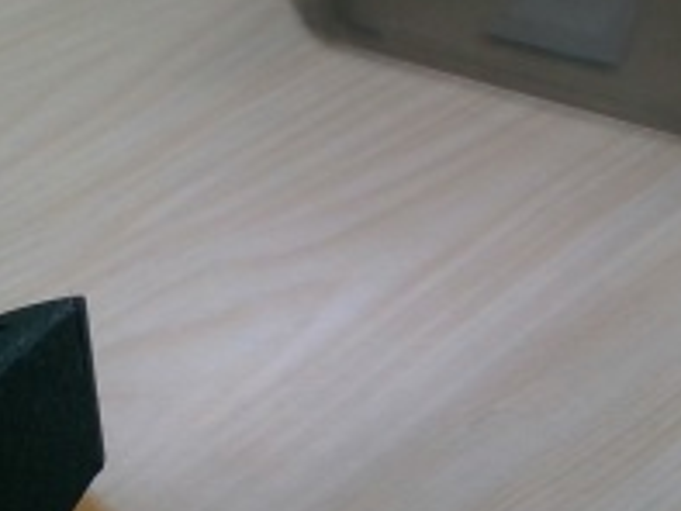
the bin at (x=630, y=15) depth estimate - 10.9 in
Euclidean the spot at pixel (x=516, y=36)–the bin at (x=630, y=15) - 1.7 in
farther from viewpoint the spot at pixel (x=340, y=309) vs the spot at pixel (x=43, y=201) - the spot at pixel (x=43, y=201)
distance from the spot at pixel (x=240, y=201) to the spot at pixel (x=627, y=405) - 5.2 in
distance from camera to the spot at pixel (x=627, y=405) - 7.5 in
